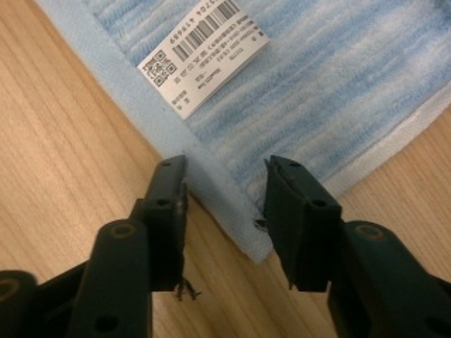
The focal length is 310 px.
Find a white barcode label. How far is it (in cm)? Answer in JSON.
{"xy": [216, 38], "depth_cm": 11.3}
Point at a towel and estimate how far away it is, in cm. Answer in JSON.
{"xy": [365, 64], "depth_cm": 11.7}
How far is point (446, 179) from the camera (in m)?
0.117
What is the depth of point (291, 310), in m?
0.112
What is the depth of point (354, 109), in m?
0.116
